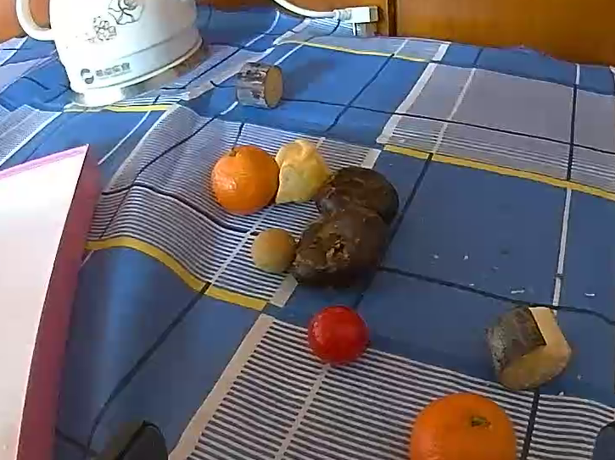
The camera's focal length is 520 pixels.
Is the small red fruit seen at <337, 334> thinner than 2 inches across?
yes
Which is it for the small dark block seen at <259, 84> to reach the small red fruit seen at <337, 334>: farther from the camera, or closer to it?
closer
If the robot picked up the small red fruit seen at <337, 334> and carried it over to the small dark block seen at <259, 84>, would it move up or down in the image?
up
